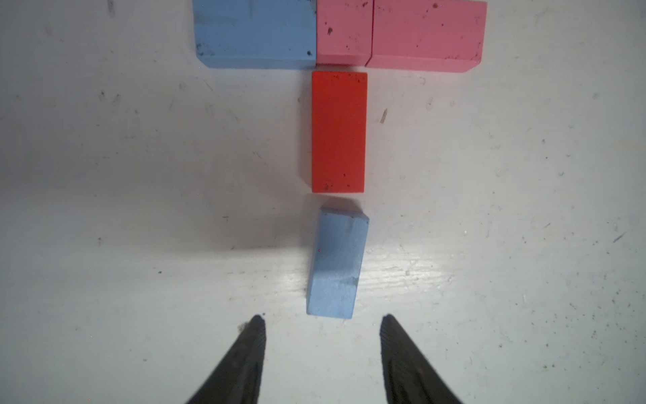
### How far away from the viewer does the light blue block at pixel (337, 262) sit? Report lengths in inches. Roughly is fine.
I'd say 5 inches.

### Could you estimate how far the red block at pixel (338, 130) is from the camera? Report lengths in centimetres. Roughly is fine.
Depth: 12 centimetres.

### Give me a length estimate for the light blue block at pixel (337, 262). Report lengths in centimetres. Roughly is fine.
Approximately 6 centimetres.

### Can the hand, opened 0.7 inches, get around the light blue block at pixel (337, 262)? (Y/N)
N

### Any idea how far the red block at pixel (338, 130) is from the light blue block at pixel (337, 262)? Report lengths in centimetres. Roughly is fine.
That's roughly 7 centimetres.

